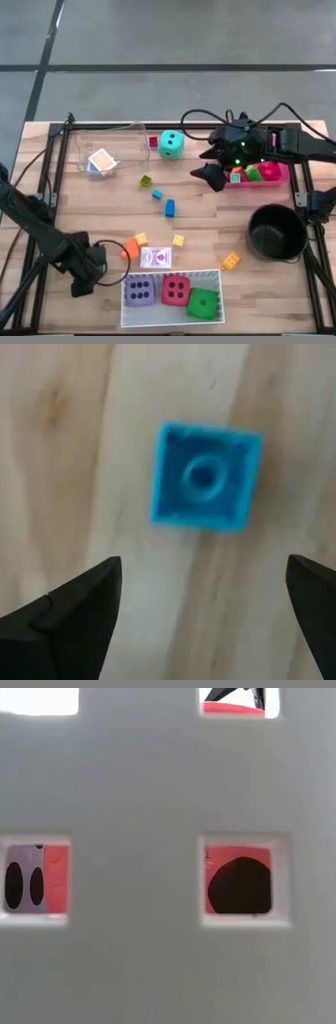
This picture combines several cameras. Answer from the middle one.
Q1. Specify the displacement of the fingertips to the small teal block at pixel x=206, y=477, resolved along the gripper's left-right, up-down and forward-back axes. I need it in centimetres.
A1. left 0, up 3, back 0

